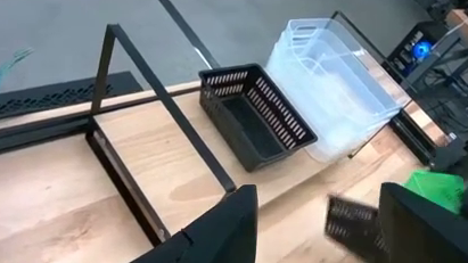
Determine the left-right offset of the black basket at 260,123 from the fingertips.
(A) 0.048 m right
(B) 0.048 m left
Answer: B
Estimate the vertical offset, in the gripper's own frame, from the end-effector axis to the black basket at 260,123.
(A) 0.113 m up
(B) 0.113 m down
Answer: B
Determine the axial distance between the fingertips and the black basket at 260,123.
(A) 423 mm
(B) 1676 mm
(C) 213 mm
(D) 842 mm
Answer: A
